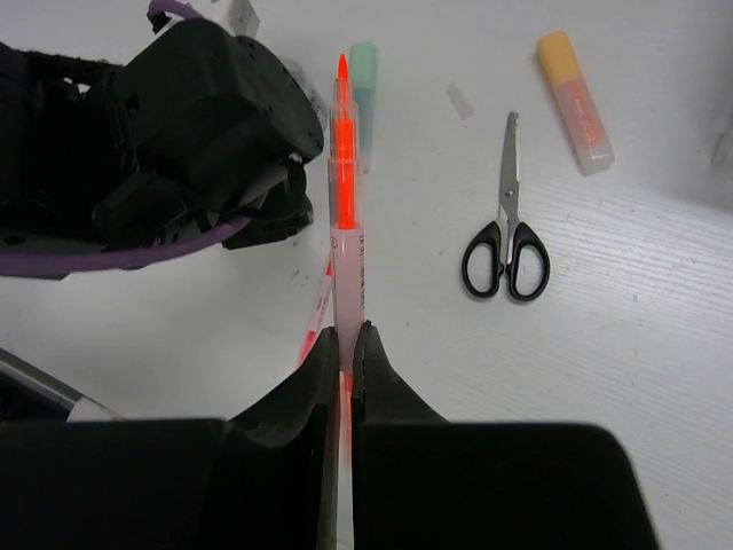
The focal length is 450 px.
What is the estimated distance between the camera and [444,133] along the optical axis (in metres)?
0.385

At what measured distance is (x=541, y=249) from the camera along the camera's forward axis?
34.3 cm

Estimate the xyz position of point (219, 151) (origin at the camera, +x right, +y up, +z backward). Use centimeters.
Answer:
(-5.9, 5.0, -17.8)

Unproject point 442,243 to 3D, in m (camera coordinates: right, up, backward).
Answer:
(0.060, 0.028, -0.369)

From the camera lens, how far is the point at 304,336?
0.385 meters

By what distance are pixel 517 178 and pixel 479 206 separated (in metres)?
0.037

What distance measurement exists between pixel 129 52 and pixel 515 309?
1.599 ft

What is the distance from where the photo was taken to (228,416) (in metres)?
0.389

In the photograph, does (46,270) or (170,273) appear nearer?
(46,270)

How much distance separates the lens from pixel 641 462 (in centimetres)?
30.7

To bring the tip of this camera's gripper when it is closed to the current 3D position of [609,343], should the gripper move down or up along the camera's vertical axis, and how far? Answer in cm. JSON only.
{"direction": "down", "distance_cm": 2.8}

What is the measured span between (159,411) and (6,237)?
0.299 m

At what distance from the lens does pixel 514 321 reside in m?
0.344

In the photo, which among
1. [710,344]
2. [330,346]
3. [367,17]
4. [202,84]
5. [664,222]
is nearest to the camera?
[330,346]

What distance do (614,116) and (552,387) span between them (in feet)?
0.712

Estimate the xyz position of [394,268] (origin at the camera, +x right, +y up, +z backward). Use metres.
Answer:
(0.022, 0.008, -0.375)

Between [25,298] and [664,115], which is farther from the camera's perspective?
[25,298]

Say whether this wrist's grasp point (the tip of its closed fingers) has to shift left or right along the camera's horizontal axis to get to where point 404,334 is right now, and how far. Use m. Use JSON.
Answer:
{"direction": "right", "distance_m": 0.034}

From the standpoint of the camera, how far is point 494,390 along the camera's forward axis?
1.113ft

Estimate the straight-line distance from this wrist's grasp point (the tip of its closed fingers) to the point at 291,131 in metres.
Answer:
0.087

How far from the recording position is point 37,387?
0.442 m

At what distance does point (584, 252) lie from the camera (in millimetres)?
340

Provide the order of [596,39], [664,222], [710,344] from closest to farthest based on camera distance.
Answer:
[710,344]
[664,222]
[596,39]

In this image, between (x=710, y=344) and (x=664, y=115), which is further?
(x=664, y=115)

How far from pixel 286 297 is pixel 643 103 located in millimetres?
327

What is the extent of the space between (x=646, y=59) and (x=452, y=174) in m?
0.175

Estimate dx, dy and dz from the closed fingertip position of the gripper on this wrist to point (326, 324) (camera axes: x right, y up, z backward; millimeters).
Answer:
(-30, -20, -231)
